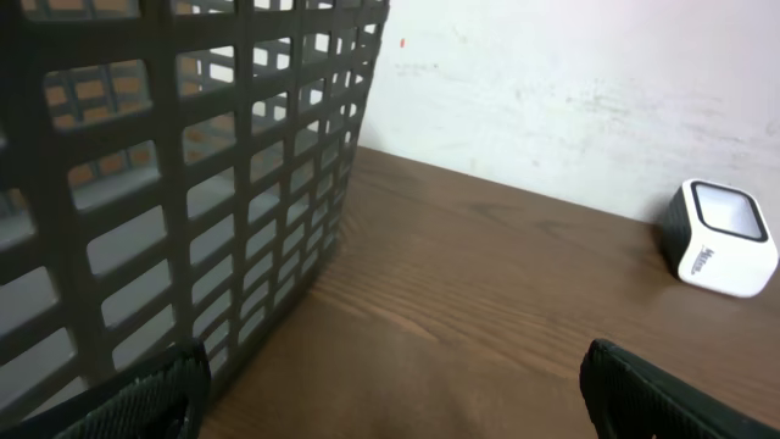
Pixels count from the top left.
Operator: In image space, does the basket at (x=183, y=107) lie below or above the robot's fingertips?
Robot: above
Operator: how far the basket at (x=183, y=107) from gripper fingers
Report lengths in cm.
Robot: 9.7
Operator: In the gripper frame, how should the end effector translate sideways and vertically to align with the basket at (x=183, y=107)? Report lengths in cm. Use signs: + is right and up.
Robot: [-6.4, 5.0]
